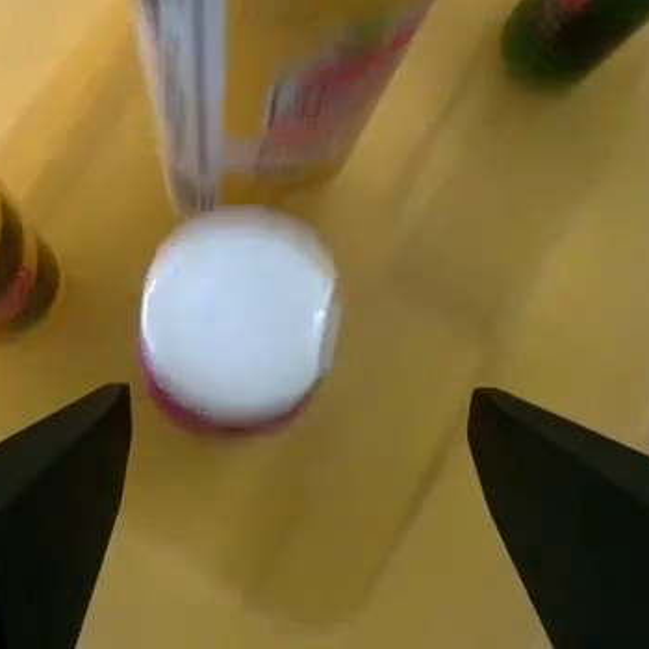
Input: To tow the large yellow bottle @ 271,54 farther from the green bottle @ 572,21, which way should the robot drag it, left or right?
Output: left
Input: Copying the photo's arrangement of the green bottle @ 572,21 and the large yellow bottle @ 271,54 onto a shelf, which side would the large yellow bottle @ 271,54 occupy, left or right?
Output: left
